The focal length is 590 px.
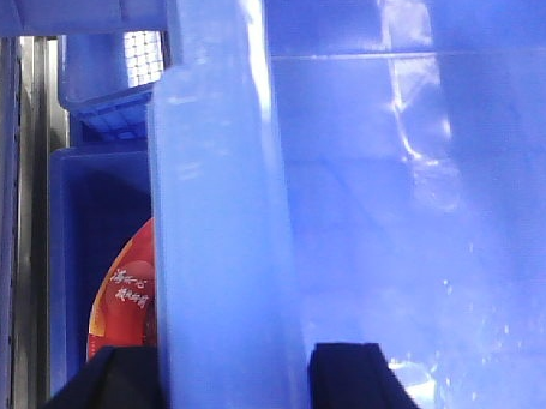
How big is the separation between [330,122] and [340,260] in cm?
6.8

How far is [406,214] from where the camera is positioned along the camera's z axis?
28.9 cm

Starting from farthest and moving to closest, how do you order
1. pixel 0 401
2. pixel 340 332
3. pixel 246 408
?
pixel 0 401, pixel 340 332, pixel 246 408

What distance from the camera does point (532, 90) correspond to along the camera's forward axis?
324 mm

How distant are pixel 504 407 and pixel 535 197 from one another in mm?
101

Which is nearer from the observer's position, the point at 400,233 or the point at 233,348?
the point at 233,348

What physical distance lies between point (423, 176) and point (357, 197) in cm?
3.5

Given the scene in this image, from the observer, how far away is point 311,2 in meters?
0.282

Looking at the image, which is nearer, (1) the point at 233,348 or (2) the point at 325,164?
(1) the point at 233,348

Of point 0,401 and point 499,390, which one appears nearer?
point 499,390

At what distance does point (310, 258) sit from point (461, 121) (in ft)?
0.348

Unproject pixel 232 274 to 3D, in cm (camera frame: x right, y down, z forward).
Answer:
(-0.6, 1.1, 9.3)

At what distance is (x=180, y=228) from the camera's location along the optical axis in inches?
3.69

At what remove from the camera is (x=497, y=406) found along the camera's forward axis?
0.272 metres

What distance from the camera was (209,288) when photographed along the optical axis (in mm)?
92

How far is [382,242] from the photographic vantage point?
0.283 m

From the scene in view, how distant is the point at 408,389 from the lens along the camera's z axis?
0.267 metres

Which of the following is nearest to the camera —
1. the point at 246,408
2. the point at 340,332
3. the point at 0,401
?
the point at 246,408

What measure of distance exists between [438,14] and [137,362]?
0.267 meters

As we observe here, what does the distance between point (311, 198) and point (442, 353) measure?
90 millimetres

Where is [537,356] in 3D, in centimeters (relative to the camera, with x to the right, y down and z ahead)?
(11.8, 6.9, 28.0)

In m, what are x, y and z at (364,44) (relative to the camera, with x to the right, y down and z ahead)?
(0.045, -0.080, 0.305)

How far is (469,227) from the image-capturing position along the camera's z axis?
292mm
